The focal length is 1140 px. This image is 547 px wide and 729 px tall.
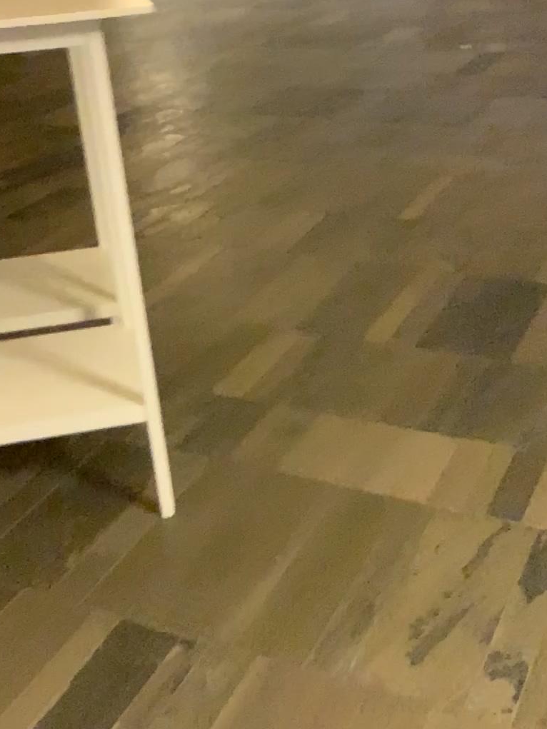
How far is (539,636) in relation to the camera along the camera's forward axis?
2.26m

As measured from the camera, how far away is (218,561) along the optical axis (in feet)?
8.27

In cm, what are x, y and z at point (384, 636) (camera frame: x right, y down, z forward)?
(21, 52, 228)

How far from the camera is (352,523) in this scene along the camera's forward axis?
262 cm

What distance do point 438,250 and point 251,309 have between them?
78cm

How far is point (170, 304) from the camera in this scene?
12.3ft

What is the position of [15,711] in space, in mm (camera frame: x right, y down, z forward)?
(-474, 632, 2151)

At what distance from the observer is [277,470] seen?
2843 mm

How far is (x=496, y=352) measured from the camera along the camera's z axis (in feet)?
11.0

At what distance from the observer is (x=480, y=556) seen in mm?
2491

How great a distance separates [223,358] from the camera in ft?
11.2

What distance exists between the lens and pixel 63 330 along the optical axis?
2.95m

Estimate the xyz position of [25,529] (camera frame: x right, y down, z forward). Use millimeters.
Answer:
(-571, 377, 2666)
